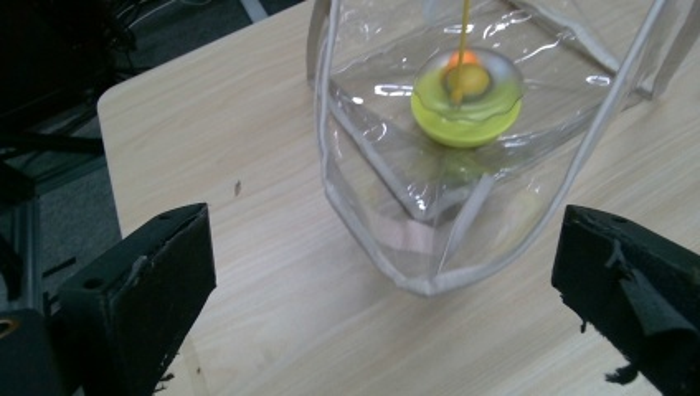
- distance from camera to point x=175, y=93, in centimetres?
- 40.5 centimetres
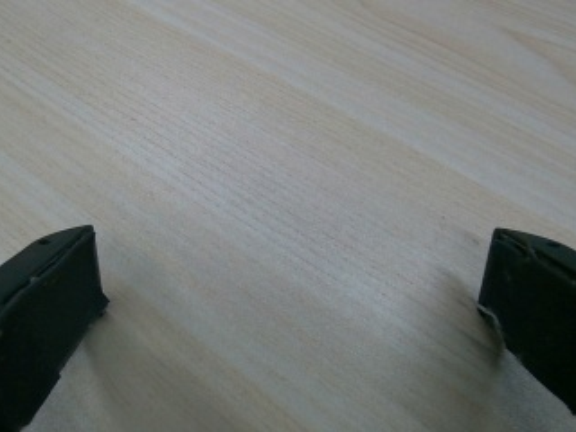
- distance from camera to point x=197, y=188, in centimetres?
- 11.7 centimetres
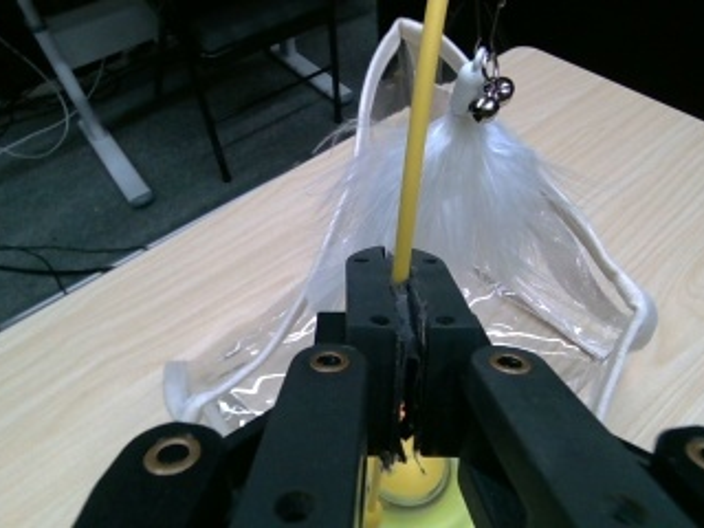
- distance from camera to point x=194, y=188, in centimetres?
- 147.1 centimetres
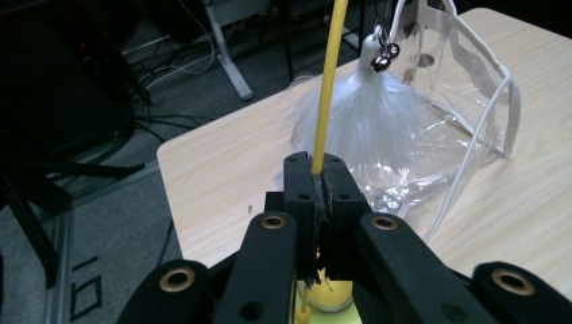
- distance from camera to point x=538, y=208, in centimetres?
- 37.3 centimetres
